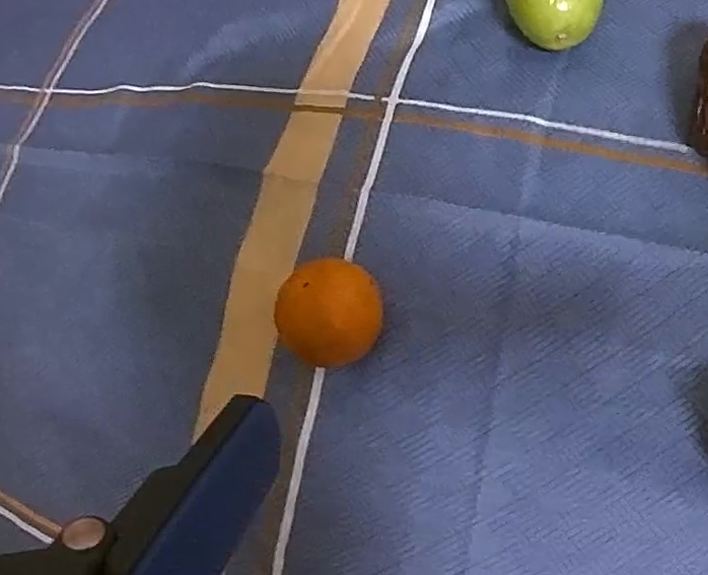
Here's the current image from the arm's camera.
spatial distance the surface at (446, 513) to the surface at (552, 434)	41 millimetres.
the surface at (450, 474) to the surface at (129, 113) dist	233 millimetres.
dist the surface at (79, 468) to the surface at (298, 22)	220 millimetres.
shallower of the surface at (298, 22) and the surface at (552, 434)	The surface at (552, 434).
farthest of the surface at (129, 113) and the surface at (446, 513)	The surface at (129, 113).
